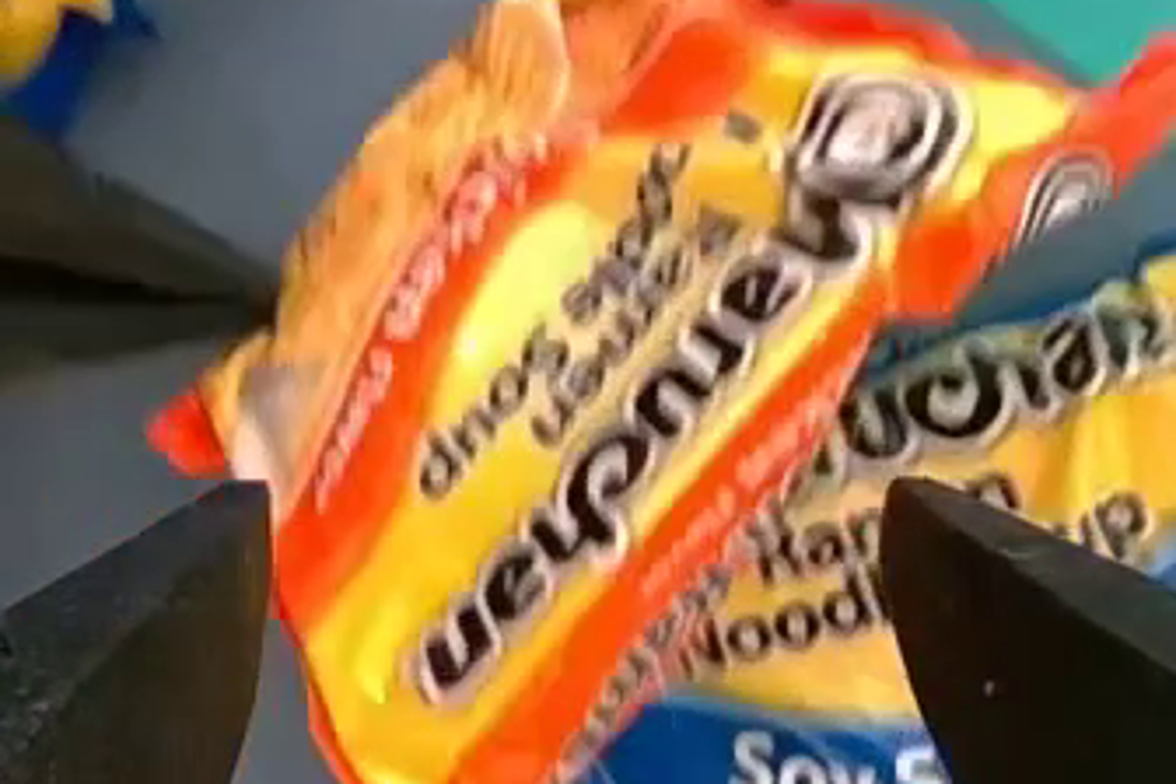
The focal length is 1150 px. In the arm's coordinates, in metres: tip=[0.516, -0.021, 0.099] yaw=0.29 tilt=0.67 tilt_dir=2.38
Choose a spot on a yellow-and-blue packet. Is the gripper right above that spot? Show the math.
Yellow-and-blue packet: pixel (813, 642)
Where the gripper would land: (676, 553)
Gap right in the picture ≈ 0.011 m
Gap up in the picture ≈ -0.012 m
Picture right, in the arm's axes = (cos(yaw), sin(yaw)) = (cos(0.29), sin(0.29)) = (0.958, 0.286)
Picture up, in the arm's axes = (-sin(yaw), cos(yaw)) = (-0.286, 0.958)
Move = gap right × picture right + gap up × picture up = 0.011 × (0.958, 0.286) + (-0.012) × (-0.286, 0.958) = (0.014, -0.008) m
New position = tip + move = (0.516, -0.021) + (0.014, -0.008) = (0.530, -0.029) m
Length of the move = √(0.014² + (-0.008)²) = 0.016 m
Lined up (within 0.02 m)? 0.016 < 0.02, so yes
